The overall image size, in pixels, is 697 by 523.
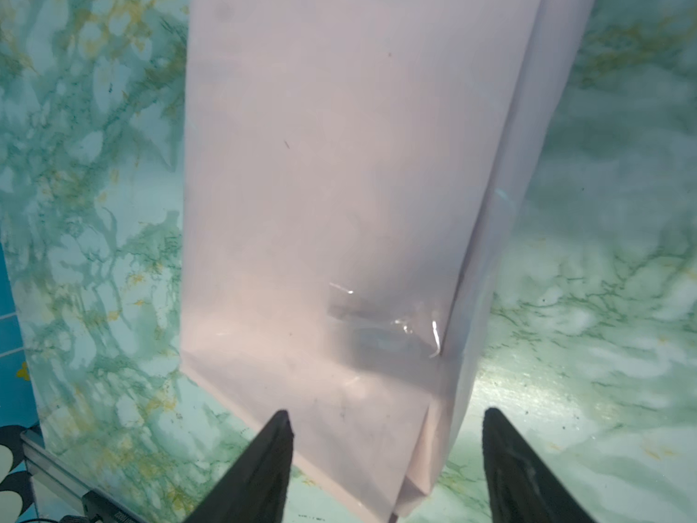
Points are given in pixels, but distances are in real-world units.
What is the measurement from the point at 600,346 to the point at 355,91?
0.152m

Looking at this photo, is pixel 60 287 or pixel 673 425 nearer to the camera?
pixel 673 425

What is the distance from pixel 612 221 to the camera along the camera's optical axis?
0.124 metres

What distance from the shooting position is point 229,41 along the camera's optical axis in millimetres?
119

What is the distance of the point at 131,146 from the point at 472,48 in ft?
1.025

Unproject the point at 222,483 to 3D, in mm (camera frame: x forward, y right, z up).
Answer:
(72, -26, -44)

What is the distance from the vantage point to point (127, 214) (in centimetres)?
32.0

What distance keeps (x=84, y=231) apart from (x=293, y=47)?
369mm

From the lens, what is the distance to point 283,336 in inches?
5.11

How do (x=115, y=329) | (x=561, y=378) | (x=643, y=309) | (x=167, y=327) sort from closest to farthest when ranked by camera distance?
(x=643, y=309) → (x=561, y=378) → (x=167, y=327) → (x=115, y=329)

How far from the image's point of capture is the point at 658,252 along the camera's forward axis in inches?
4.60

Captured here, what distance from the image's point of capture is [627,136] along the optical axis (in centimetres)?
11.5

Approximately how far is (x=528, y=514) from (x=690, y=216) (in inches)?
5.21

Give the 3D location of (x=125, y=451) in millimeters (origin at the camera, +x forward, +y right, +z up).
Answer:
(413, -259, -209)

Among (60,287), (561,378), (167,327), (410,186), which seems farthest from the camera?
(60,287)

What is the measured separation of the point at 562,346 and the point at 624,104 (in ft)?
0.348

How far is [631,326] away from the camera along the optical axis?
127 mm

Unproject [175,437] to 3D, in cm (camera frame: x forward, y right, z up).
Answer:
(34.8, -17.2, -16.8)

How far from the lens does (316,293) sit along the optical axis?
4.66 inches

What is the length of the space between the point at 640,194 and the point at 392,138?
4.44 inches

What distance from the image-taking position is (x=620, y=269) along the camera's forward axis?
4.93 inches

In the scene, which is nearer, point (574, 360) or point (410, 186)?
point (410, 186)

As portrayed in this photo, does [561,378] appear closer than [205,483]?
Yes
